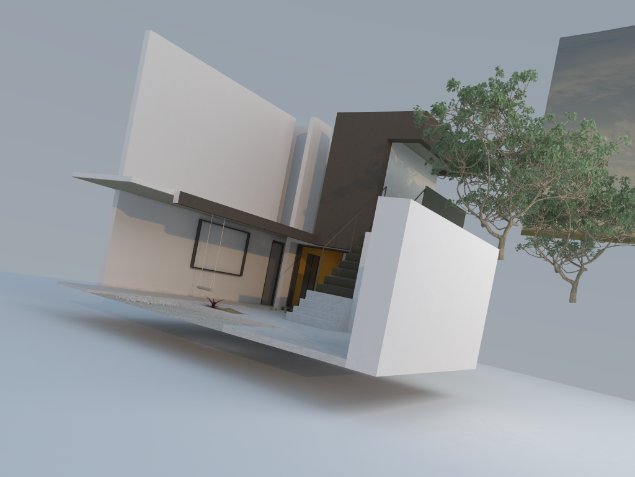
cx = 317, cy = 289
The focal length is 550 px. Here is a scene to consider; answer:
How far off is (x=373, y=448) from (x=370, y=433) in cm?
60

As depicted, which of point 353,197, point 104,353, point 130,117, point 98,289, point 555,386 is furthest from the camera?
point 555,386

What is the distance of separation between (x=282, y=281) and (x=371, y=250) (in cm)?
912

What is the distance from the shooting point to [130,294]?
1164 centimetres

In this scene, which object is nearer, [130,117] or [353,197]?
[130,117]

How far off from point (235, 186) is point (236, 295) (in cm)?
311

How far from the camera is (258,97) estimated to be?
15306 millimetres

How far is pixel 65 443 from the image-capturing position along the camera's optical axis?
4.52m

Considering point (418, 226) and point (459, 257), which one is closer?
point (418, 226)

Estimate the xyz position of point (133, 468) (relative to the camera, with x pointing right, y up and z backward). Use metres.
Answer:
(-1.44, -1.39, -4.28)

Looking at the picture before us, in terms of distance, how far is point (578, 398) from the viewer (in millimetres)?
14618

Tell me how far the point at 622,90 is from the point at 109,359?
22.8 metres

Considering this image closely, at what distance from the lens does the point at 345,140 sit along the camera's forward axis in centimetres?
1518

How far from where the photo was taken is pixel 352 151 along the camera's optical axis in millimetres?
15007

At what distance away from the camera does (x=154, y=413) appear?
19.1 feet

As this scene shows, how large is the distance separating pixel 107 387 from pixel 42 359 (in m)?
1.43

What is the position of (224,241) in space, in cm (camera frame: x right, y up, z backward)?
(-257, 136, -1515)

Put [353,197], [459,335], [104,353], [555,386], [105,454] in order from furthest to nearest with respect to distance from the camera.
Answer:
[555,386] > [353,197] > [459,335] > [104,353] > [105,454]

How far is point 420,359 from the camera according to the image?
8.30 meters

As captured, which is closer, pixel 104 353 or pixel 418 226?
pixel 418 226

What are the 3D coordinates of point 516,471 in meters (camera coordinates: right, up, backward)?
(2.31, -2.09, -6.35)

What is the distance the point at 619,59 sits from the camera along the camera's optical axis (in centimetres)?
2247

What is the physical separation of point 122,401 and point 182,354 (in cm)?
362
